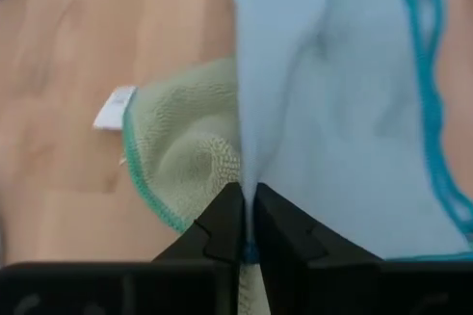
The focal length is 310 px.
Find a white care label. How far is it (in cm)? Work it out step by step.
Pixel: (108, 121)
Edge pixels: (106, 129), (121, 87)
Apparent size = √((121 − 106)² + (129 − 87)²) = 45 px
Physical size ≈ 3.1 cm
Distance = focal length × physical size / apparent size = 310 × 3.1 / 45 = 21.4 cm
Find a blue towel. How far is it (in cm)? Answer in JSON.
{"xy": [339, 25], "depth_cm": 21.5}
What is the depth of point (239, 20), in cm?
21.9
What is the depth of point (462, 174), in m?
0.186
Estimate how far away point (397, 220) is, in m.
0.177
